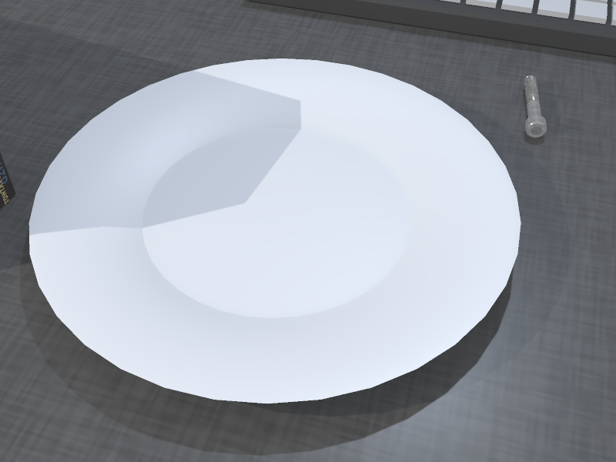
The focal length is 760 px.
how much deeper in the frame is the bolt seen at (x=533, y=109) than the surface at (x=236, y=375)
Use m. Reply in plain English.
The bolt seen at (x=533, y=109) sits deeper in the scene than the surface at (x=236, y=375), by 0.109 m.
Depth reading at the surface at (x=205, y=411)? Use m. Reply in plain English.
The camera is separated from the surface at (x=205, y=411) by 0.255 m.
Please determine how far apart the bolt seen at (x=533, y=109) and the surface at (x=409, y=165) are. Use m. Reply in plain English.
The distance separating the bolt seen at (x=533, y=109) and the surface at (x=409, y=165) is roughly 0.074 m.
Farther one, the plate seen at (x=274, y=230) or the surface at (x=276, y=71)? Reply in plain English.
Ranking the plate seen at (x=274, y=230) and the surface at (x=276, y=71) by depth, the farther comes out as the surface at (x=276, y=71).
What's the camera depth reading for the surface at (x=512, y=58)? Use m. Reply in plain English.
In this image, the depth of the surface at (x=512, y=58) is roughly 0.401 m.
